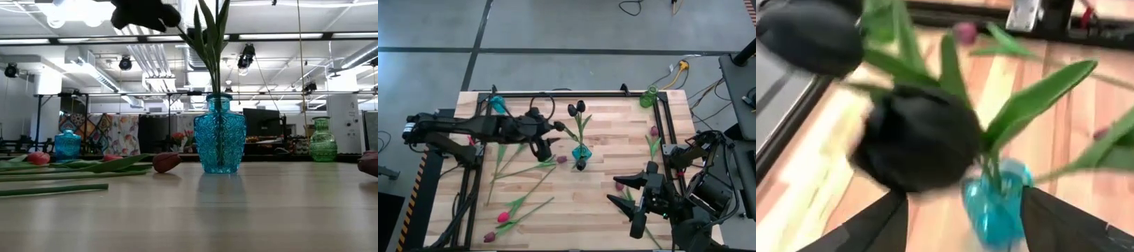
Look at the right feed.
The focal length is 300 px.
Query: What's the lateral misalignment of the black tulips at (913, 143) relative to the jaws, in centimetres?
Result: left 1.9 cm
